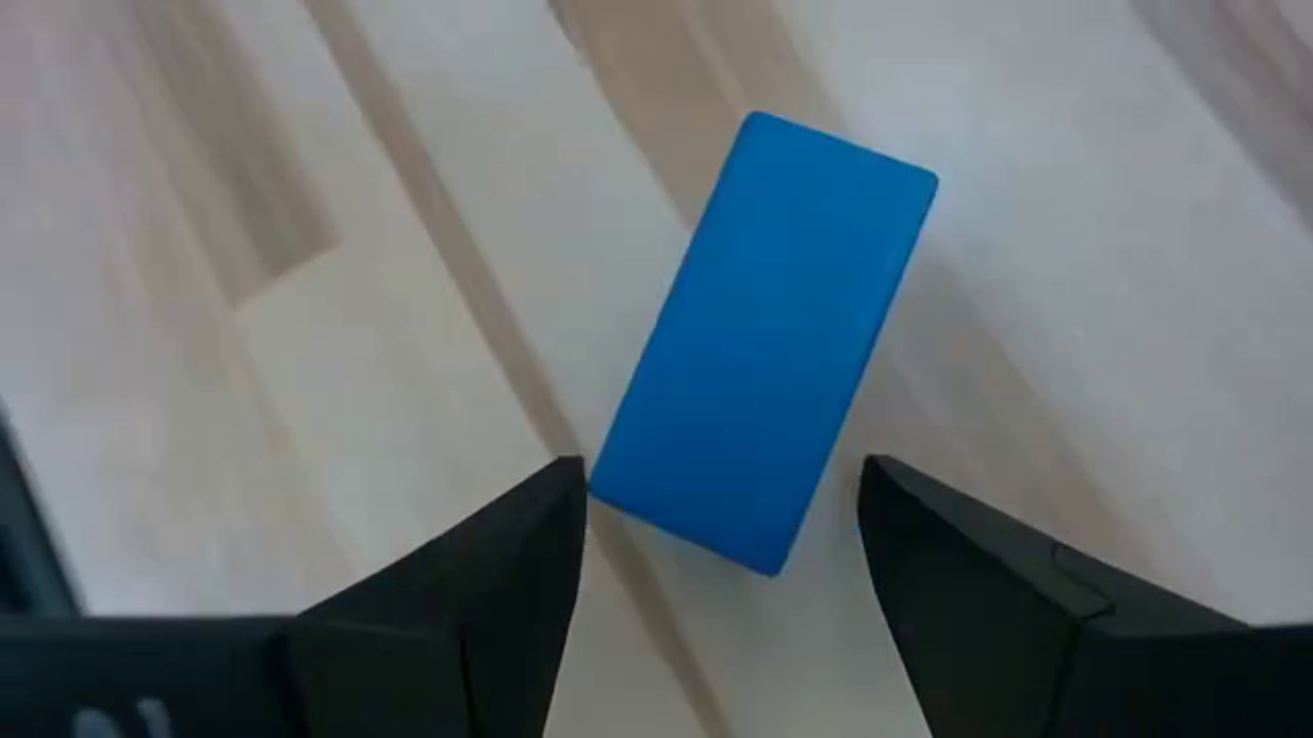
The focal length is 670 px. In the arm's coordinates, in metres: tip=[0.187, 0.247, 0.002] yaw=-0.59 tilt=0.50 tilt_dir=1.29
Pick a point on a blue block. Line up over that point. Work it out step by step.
Blue block: at (770, 339)
Spot straight below the gripper: (729, 485)
Offset right in the picture ≈ 0.007 m
Offset up in the picture ≈ 0.024 m
Picture right, in the arm's axes = (cos(yaw), sin(yaw)) = (cos(-0.59), sin(-0.59)) = (0.831, -0.556)
Picture up, in the arm's axes = (-sin(yaw), cos(yaw)) = (0.556, 0.831)
Move = offset right × picture right + offset up × picture up = 0.007 × (0.831, -0.556) + 0.024 × (0.556, 0.831) = (0.019, 0.016) m
Goal = tip + move = (0.187, 0.247) + (0.019, 0.016) = (0.206, 0.263) m
Length of the move = √(0.019² + 0.016²) = 0.025 m
Lined up before moving (within 0.02 m)? 0.025 ≥ 0.02, so no
